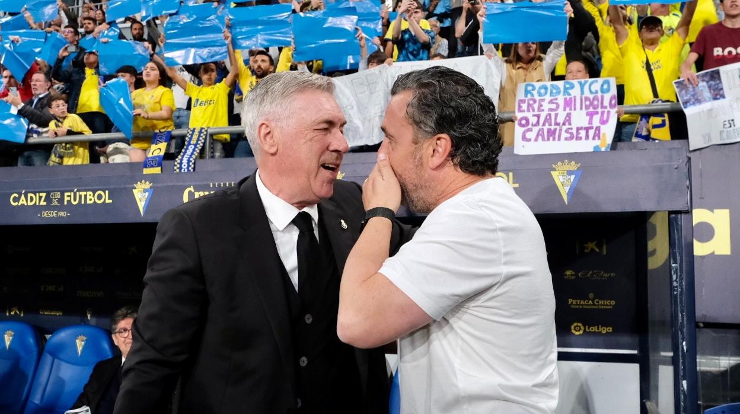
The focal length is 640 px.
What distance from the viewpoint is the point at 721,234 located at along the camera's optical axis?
4.57m

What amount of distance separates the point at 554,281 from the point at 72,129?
5122mm

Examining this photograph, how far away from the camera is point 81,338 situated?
5.61 m

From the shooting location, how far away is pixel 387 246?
5.92 ft

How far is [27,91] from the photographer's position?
305 inches

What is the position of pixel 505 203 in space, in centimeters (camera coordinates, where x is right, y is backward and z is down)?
(37, -176, -1)

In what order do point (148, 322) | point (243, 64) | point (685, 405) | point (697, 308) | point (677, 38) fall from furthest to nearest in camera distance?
point (243, 64)
point (677, 38)
point (697, 308)
point (685, 405)
point (148, 322)

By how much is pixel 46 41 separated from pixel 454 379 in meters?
7.14

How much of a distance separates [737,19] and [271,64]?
4.10 meters

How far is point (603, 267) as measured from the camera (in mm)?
5348

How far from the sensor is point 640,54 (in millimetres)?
5547

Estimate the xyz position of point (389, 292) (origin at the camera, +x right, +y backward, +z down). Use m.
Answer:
(0.05, -1.65, 0.22)

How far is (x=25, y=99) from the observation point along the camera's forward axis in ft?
25.0

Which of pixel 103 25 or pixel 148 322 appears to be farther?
pixel 103 25

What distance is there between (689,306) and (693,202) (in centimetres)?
115

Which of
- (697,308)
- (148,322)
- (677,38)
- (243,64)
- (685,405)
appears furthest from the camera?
(243,64)

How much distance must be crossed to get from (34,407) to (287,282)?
470 centimetres

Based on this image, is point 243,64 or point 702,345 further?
point 243,64

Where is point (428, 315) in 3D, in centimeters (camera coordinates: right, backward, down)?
(15, -167, 28)

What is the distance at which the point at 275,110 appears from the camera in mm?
2203

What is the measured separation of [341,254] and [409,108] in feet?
1.84

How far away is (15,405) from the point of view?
19.2ft

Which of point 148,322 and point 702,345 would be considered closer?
point 148,322
